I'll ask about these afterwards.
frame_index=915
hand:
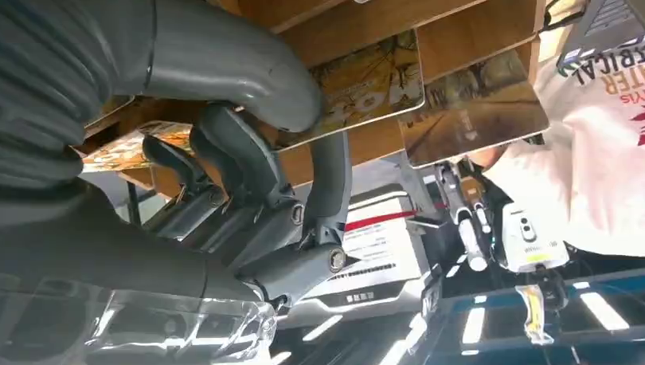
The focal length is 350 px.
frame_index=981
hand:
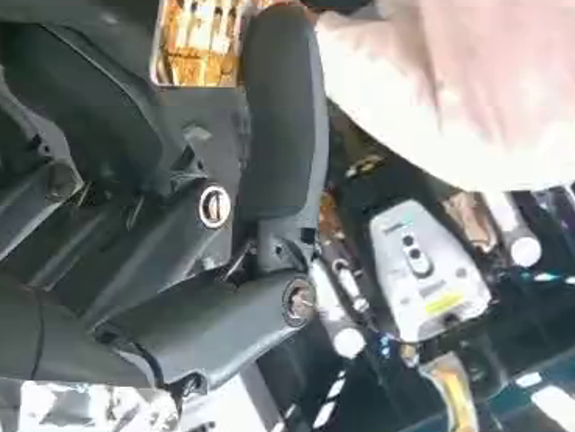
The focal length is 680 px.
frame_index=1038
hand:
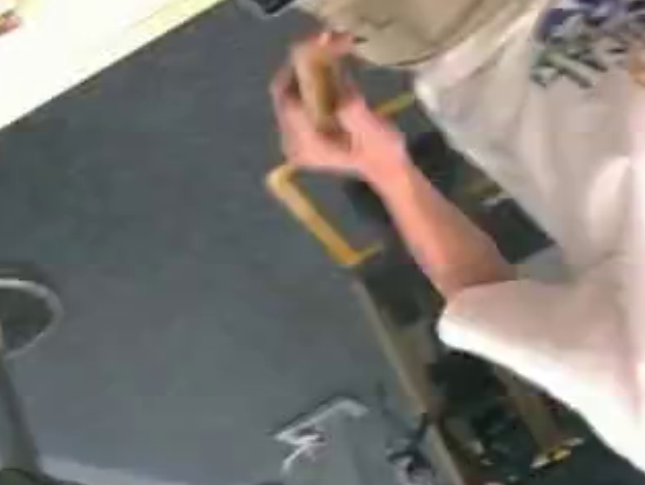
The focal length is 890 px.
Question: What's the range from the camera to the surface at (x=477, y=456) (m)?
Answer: About 1.91 metres.

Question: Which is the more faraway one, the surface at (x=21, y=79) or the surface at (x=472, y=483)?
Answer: The surface at (x=472, y=483).

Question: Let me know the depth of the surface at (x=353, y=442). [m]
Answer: About 3.53 metres.

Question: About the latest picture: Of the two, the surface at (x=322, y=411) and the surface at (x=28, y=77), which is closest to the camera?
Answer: The surface at (x=28, y=77).

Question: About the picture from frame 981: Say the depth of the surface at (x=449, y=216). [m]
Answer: About 1.93 metres.

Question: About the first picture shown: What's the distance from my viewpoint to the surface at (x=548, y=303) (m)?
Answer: About 1.71 metres.

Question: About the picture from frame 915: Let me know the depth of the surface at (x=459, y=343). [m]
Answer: About 3.49 metres.

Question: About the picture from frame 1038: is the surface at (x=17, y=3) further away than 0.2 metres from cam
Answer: Yes.

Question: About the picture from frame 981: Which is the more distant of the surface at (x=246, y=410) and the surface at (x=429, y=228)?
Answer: The surface at (x=246, y=410).

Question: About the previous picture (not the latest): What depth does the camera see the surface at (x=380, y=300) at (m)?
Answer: About 1.89 metres.

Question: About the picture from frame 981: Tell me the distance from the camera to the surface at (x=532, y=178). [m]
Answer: About 0.81 metres.

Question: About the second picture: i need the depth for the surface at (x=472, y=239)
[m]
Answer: About 1.96 metres.

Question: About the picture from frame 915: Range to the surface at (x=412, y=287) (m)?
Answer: About 4.81 metres.

